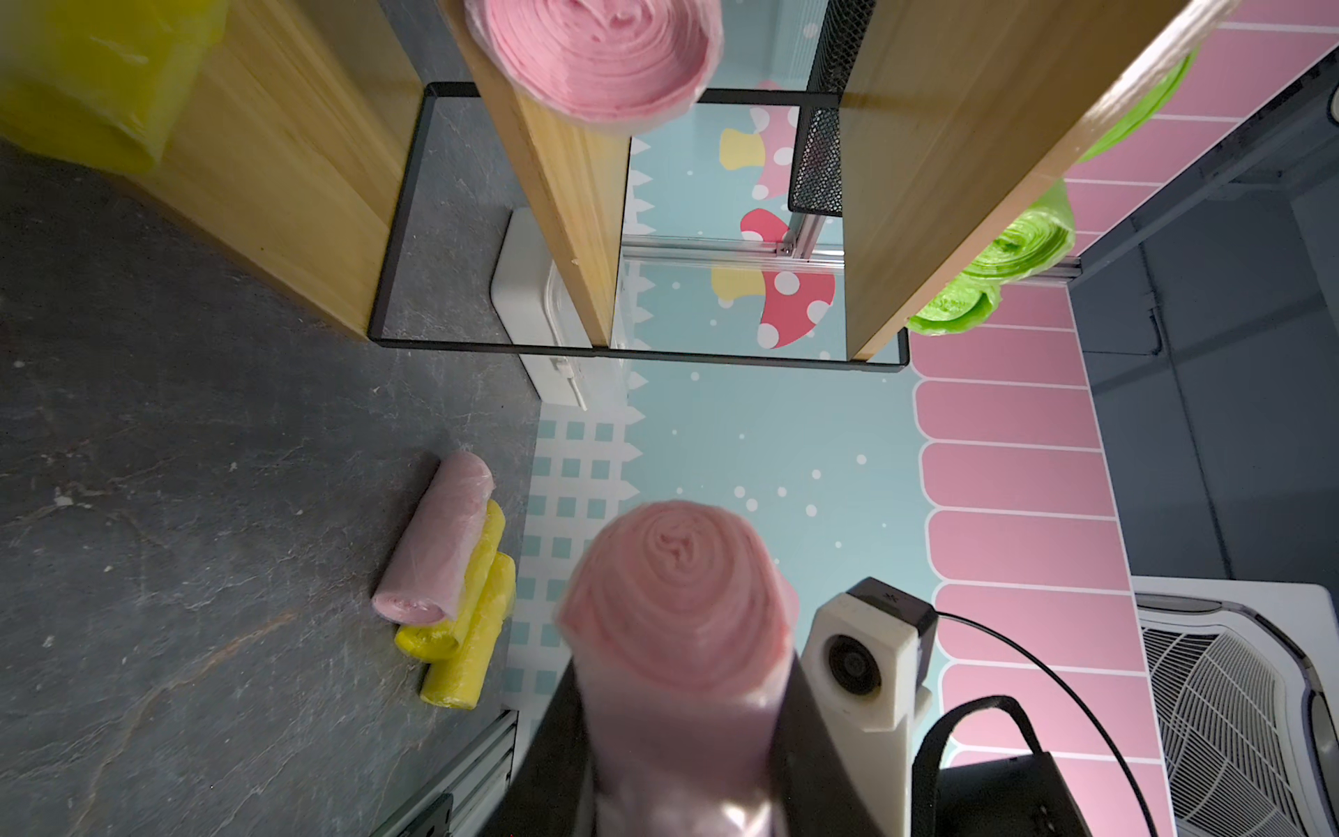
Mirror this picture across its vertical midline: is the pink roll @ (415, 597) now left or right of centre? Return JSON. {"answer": "right"}
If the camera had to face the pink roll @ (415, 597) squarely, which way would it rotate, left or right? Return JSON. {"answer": "left"}
